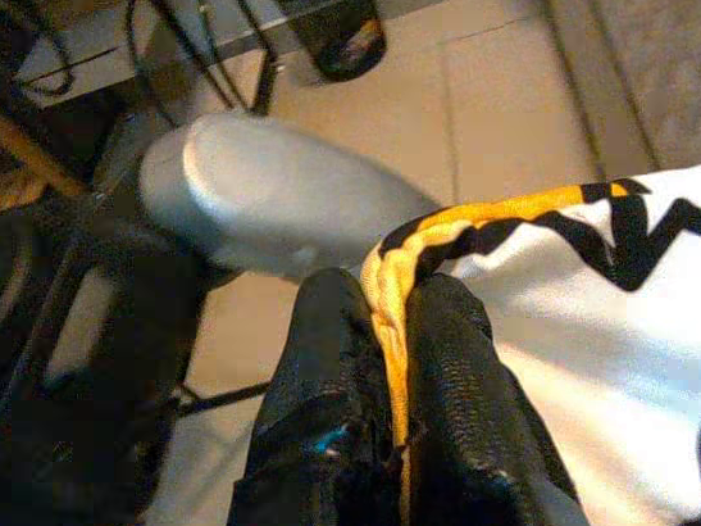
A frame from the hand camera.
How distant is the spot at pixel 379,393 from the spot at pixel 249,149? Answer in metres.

~0.223 metres

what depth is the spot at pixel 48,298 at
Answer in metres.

~0.183 metres

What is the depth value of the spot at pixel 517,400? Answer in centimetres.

~6.7 centimetres

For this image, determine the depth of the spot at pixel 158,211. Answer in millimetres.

~256 millimetres

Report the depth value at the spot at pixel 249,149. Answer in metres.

~0.270 metres

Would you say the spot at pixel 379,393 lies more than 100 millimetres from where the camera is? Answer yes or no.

No

